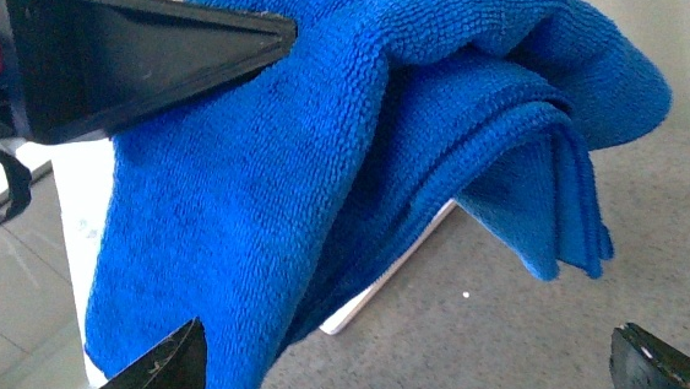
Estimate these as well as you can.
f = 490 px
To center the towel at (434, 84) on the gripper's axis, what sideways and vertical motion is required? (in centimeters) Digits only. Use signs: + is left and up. -1.3, 3.5
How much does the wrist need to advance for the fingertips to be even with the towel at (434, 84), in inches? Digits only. 2.5
